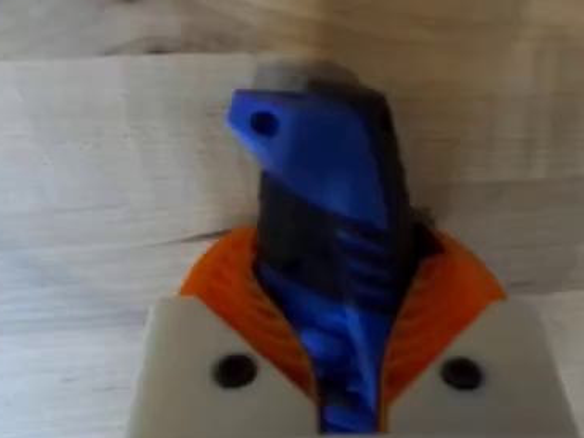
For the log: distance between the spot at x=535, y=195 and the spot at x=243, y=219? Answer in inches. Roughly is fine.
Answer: About 4 in.
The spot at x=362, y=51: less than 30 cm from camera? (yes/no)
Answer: yes
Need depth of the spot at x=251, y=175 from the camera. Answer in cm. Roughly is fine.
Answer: It's 19 cm away.
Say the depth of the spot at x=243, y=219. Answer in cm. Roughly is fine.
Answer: 20 cm, roughly.
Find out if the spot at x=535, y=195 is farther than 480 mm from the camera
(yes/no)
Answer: no
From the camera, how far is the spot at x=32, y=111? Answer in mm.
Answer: Roughly 183 mm.
